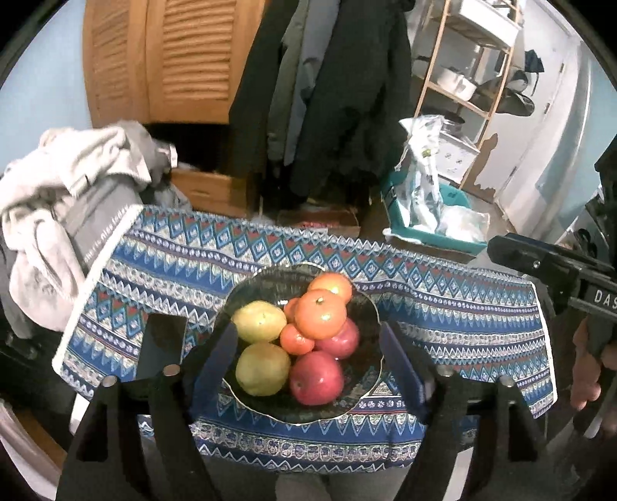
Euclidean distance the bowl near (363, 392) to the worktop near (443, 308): 269 mm.
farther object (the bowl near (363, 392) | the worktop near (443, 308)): The worktop.
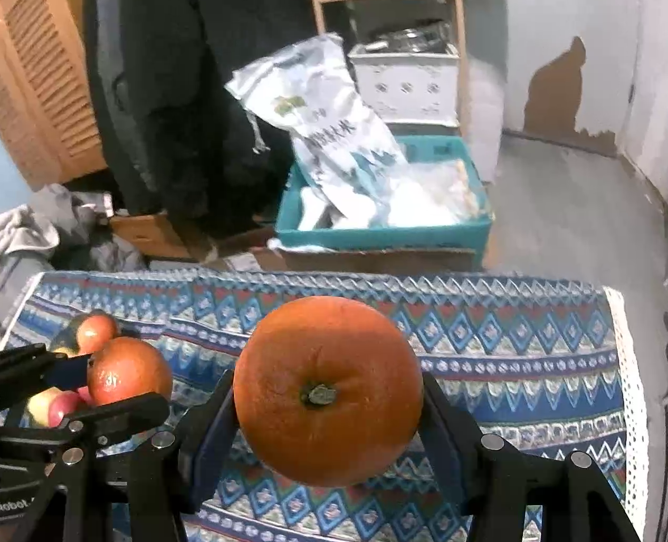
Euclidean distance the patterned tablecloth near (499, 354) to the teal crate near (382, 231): 253 mm.
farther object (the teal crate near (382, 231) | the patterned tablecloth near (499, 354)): The teal crate.
